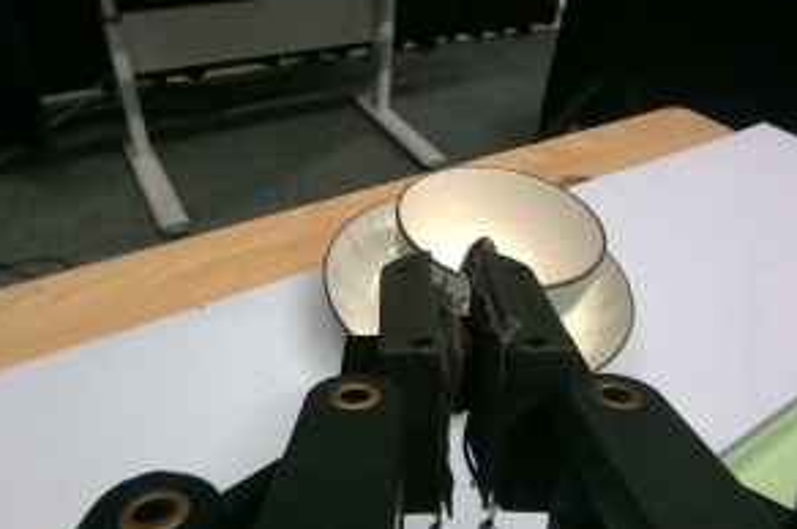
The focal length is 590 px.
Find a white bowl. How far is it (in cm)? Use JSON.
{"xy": [462, 205], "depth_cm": 36.3}
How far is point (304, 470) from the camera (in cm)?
6.1
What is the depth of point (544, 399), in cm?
8.2
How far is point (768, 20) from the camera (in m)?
1.04
